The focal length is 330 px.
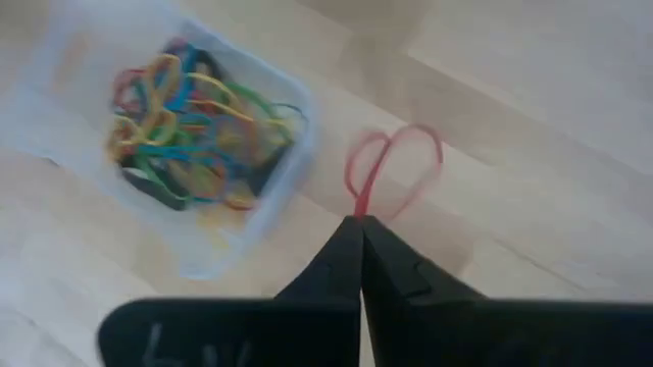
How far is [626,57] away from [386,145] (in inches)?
7.30

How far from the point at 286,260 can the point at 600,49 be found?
29.0 centimetres

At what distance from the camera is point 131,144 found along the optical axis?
26.2 cm

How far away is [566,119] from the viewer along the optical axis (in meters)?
0.246

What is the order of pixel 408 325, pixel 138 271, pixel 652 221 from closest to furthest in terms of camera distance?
pixel 408 325, pixel 652 221, pixel 138 271

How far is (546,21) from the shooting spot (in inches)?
9.90

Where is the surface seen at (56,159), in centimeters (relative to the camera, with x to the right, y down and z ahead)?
(-26.0, -2.4, 31.7)

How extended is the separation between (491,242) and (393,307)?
8.39 inches

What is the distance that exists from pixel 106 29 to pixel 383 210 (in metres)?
0.312

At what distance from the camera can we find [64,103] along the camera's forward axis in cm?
31.8

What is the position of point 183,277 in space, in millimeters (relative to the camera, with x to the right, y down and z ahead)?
(-125, 82, 289)

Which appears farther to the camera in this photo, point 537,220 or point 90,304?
point 90,304

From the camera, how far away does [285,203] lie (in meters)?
0.277

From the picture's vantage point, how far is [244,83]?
0.289m

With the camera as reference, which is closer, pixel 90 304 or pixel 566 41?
pixel 566 41

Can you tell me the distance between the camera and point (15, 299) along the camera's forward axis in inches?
12.44

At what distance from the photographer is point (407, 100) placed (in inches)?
10.46

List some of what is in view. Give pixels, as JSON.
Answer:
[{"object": "red rubber band", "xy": [393, 168]}]
